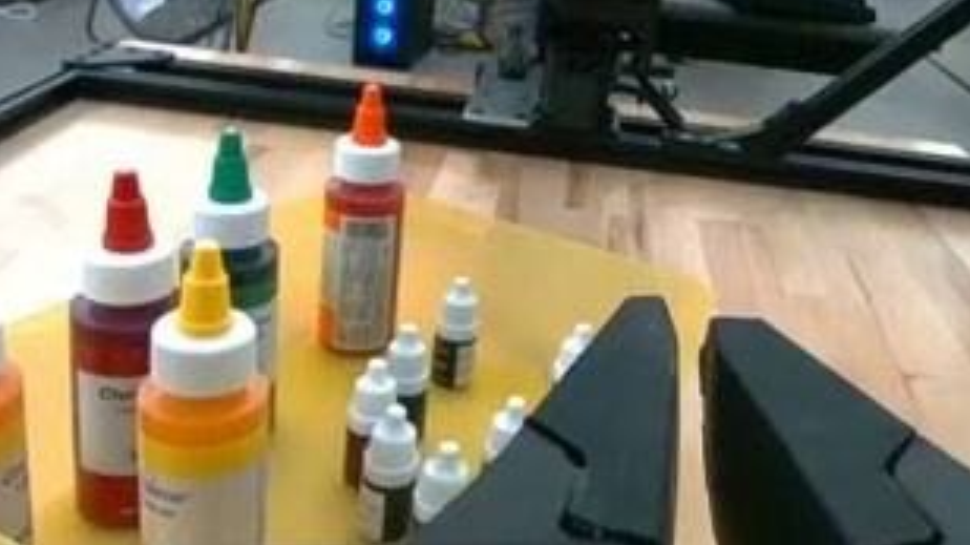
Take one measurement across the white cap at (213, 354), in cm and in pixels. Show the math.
Actual size ≈ 2.7 cm
Edges: (152, 354), (253, 354)
Size in the image = 253 − 152 = 101 px
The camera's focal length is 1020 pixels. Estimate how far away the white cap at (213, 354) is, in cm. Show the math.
Depth = focal length × actual size / size in the image = 1020 × 2.7 / 101 = 27.3 cm
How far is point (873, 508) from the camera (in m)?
0.065
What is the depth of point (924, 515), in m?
0.063
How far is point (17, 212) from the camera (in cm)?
54.6
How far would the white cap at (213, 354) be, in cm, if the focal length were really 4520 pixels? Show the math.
Depth = focal length × actual size / size in the image = 4520 × 2.7 / 101 = 120.8 cm
